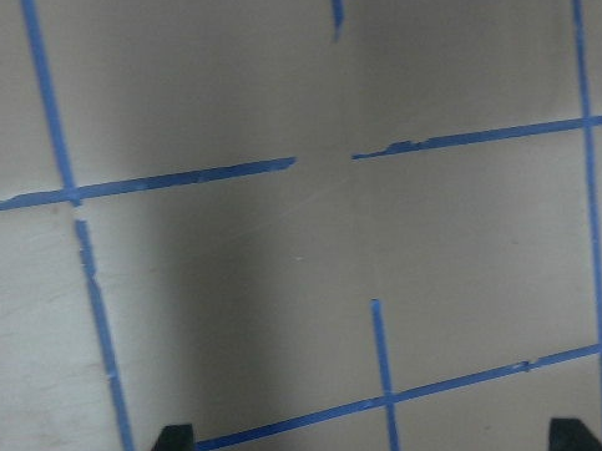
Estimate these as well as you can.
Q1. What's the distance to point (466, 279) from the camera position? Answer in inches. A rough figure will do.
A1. About 23in

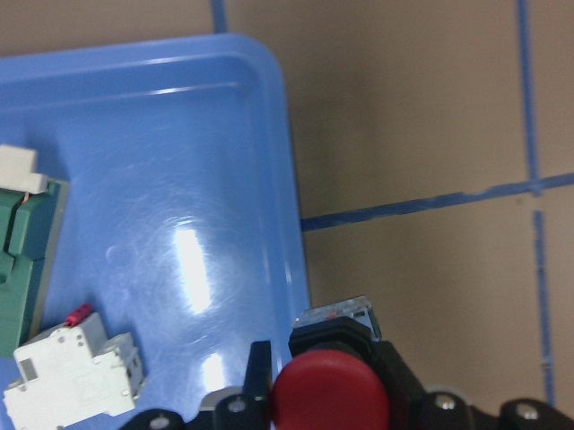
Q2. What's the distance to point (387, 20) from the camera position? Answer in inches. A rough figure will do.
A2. About 13in

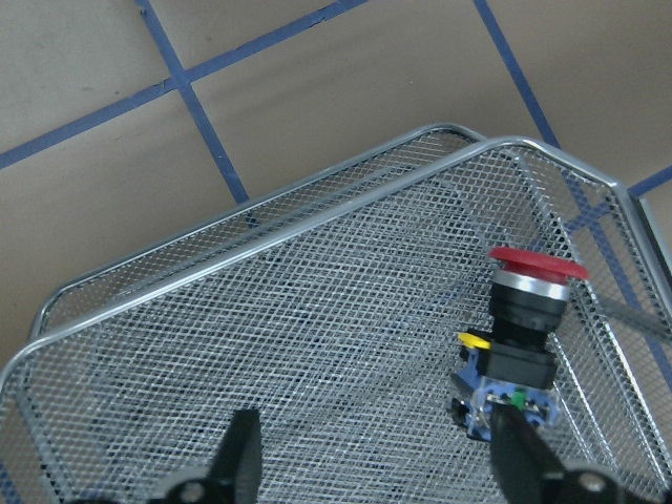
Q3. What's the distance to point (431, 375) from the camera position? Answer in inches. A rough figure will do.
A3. About 14in

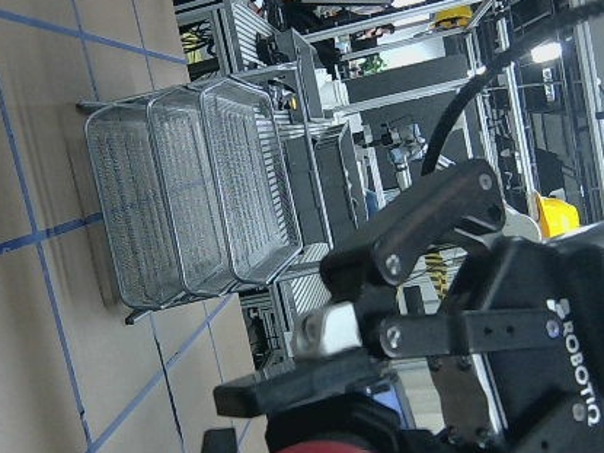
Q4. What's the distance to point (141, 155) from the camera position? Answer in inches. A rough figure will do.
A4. About 34in

